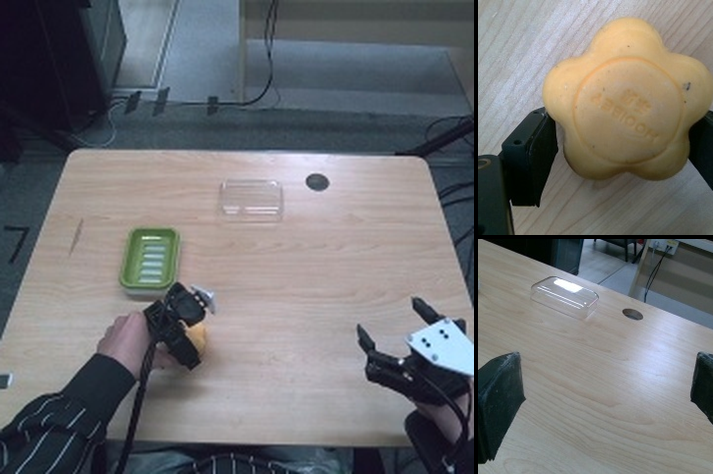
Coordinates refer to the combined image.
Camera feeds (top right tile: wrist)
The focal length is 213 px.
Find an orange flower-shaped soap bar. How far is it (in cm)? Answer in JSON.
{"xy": [628, 98], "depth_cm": 6.4}
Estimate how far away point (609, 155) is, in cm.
6.9
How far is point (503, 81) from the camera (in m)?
0.107
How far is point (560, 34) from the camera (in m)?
0.100
